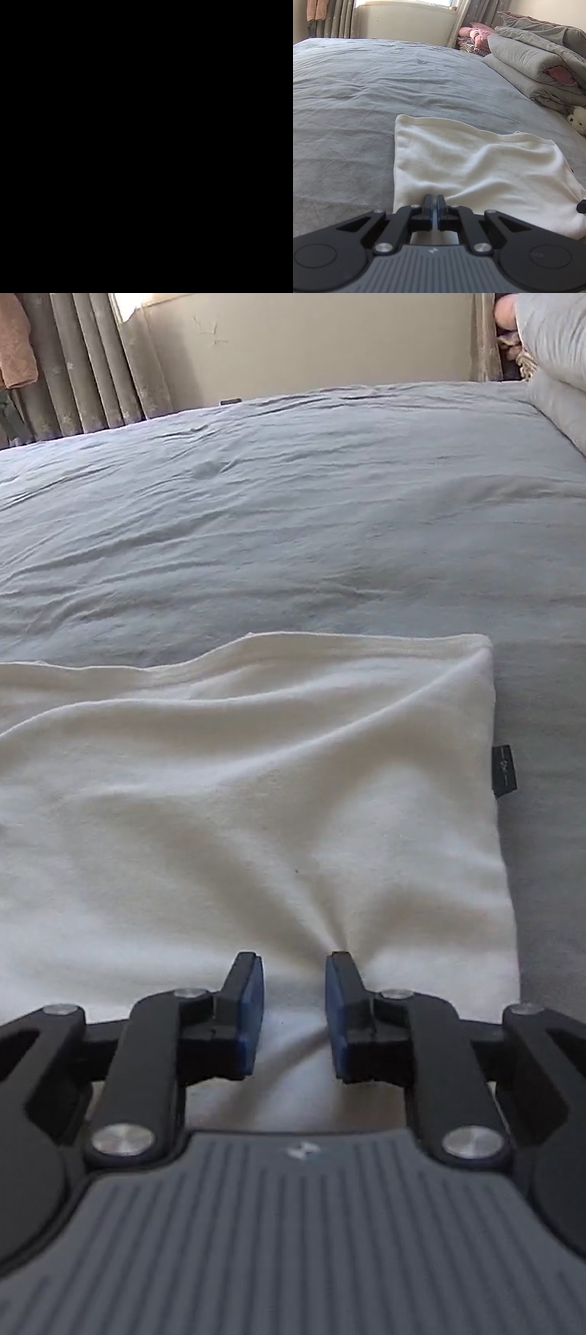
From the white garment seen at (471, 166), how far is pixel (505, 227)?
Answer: Approx. 5.4 inches.
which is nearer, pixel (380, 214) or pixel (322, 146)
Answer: Pixel (380, 214).
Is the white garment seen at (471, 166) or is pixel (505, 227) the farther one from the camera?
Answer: The white garment seen at (471, 166).
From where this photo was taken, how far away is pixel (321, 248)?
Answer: Approx. 1.8 inches.
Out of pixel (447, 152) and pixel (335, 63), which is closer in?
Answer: Pixel (447, 152).
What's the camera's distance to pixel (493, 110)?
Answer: Approx. 15.4 inches.
